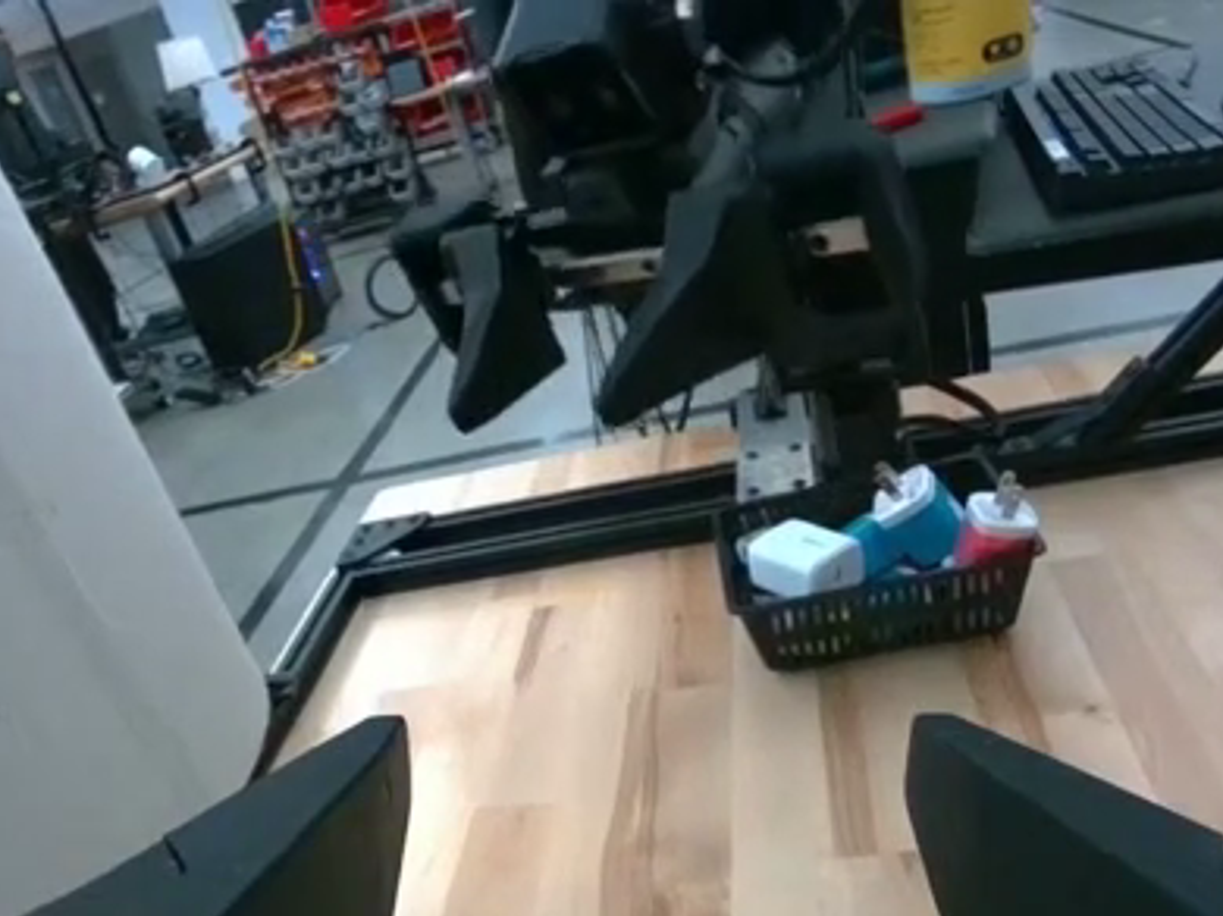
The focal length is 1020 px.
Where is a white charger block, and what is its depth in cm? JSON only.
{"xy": [804, 563], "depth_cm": 50.4}
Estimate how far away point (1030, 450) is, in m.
0.612
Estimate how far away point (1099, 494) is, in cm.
59.4
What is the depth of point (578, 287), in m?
0.359
